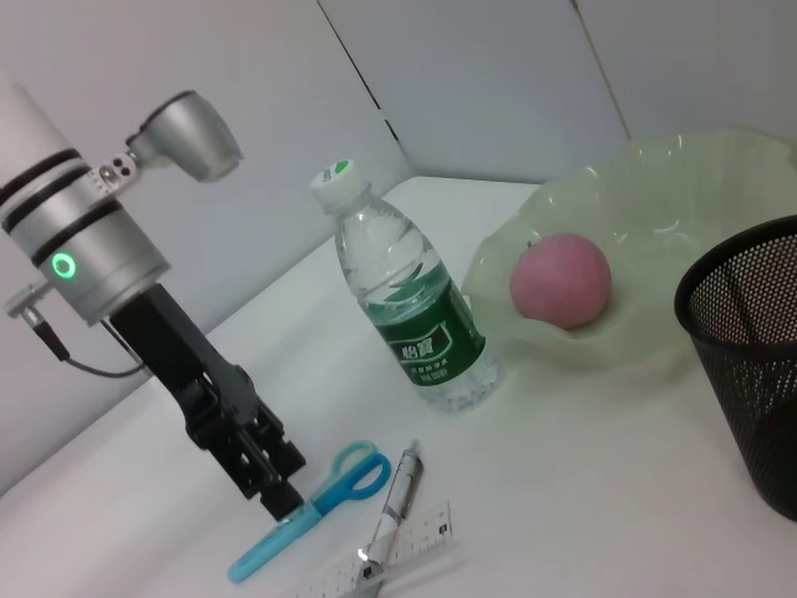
After mirroring the image horizontally, which of the two has the larger x coordinate, the bottle at (406, 299) or the pink peach?

The bottle

If you packed items into a bag while scanning the picture left to right, would the pink peach go in after the blue scissors?

Yes

Plotting raw top-origin pixel (x, y) centers on a standard y-up chart, which point sits nearer the chart's bottom, the blue scissors or the bottle at (406, 299)?

The bottle

If the robot collected items in top-down order as shown in the photo, which of the blue scissors or the bottle at (406, 299) would be collected earlier?

The bottle

